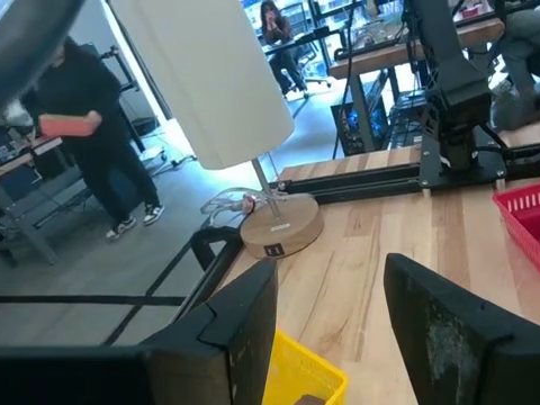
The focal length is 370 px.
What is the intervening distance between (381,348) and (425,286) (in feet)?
1.082

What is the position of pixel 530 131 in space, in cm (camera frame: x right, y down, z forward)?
(46.5, -12.8, 60.9)

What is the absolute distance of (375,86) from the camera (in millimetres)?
2423

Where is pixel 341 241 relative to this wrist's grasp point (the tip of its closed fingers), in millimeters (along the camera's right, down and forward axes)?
(91, 40, 446)

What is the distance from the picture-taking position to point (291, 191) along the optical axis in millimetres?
748

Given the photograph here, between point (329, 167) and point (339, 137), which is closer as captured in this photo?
point (329, 167)

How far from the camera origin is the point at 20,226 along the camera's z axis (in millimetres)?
3181

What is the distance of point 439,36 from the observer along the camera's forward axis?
483mm

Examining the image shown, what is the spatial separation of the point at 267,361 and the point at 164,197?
371.9 centimetres

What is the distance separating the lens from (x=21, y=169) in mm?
3242

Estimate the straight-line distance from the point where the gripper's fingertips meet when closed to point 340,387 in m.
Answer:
0.224

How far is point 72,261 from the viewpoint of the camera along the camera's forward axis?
315.4cm

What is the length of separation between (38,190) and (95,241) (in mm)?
645

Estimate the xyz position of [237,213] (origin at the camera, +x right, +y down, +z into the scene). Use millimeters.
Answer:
(-57, 20, 672)

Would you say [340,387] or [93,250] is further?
[93,250]

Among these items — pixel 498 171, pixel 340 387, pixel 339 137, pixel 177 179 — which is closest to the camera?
pixel 340 387

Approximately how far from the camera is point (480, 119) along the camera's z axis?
0.498m

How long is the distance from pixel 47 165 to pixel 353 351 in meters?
3.713

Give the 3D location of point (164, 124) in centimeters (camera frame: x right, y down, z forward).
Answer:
(-140.4, -105.4, 506.0)

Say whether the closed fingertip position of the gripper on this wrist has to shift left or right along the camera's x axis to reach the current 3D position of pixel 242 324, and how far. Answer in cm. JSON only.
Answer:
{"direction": "left", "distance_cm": 2.5}

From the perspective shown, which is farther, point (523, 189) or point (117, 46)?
point (117, 46)

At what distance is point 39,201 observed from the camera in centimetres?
333.0

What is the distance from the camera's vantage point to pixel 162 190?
12.674 ft

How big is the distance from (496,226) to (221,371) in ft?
1.643

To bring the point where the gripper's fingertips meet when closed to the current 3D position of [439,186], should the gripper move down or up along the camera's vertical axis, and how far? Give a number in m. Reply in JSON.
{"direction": "up", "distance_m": 0.045}

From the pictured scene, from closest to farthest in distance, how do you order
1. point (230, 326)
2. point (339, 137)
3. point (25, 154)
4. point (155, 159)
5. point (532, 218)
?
point (230, 326) < point (532, 218) < point (339, 137) < point (25, 154) < point (155, 159)

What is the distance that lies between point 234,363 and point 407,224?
1.672 feet
